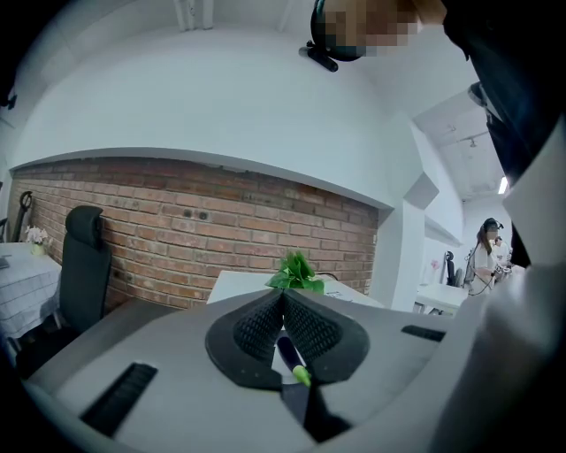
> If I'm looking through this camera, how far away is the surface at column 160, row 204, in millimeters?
452 millimeters
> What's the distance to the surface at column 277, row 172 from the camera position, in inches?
20.7 inches
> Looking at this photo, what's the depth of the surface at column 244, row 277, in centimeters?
40.2 centimeters
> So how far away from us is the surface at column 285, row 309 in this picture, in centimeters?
10.0 centimeters
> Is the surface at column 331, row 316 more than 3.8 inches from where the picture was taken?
No
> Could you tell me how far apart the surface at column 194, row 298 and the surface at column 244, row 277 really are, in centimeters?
31.2 centimeters
